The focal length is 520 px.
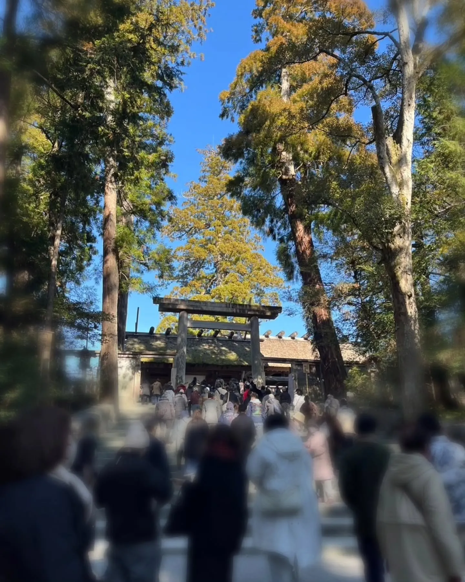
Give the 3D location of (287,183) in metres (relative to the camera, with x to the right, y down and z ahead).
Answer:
(1.93, -3.77, 18.31)

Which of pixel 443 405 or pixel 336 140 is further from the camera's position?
pixel 336 140

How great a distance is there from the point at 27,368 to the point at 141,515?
4109 mm

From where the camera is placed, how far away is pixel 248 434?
561cm

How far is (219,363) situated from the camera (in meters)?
23.8

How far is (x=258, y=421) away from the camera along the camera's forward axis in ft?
35.1

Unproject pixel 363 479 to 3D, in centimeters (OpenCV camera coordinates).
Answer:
(95, 137, 379)

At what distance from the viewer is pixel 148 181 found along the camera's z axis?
18.8 m

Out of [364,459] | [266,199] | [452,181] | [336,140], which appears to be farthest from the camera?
[266,199]

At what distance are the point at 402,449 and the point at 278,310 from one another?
19195mm

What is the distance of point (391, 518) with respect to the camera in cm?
279

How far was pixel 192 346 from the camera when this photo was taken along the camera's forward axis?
24.8m

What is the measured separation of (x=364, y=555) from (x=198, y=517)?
1.40m

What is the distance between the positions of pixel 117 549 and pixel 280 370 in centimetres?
2312

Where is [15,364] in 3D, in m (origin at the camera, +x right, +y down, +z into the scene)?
(-2.67, 0.90, 6.43)

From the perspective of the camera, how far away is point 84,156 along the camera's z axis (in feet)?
36.0

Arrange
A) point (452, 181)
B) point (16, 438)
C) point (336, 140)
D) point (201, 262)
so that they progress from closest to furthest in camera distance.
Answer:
point (16, 438) → point (452, 181) → point (336, 140) → point (201, 262)

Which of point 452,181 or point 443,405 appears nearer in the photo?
point 443,405

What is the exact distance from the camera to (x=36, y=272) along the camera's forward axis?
43.1 feet

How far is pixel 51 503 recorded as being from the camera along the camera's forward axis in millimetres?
2076

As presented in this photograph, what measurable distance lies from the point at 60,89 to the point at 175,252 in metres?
18.9

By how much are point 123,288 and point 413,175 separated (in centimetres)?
1031
